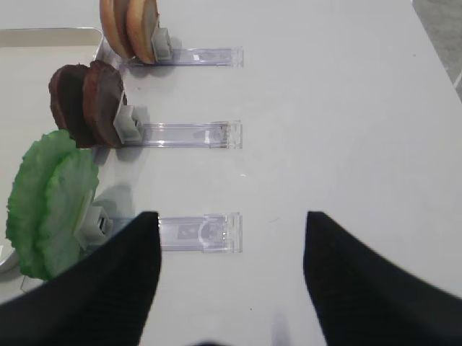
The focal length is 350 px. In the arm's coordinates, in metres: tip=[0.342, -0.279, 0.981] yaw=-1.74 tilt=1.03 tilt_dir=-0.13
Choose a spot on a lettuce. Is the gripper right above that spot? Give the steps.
Lettuce: pixel (51, 202)
Spot straight below the gripper: below the image
Offset right in the image: about -0.136 m
Offset up in the image: about 0.079 m
Image right, in the arm's axes = (cos(yaw), sin(yaw)) = (cos(-1.74), sin(-1.74)) = (-0.168, -0.986)
Image up, in the arm's axes = (-sin(yaw), cos(yaw)) = (0.986, -0.168)
Move = offset right * image right + offset up * image up = -0.136 * (-0.168, -0.986) + 0.079 * (0.986, -0.168) = (0.101, 0.121) m
New position = tip + move = (0.342, -0.279) + (0.101, 0.121) = (0.443, -0.158) m
Distance to move = sqrt(0.101^2 + 0.121^2) = 0.158 m
Lined up (within 0.02 m)? 0.158 >= 0.02, so no
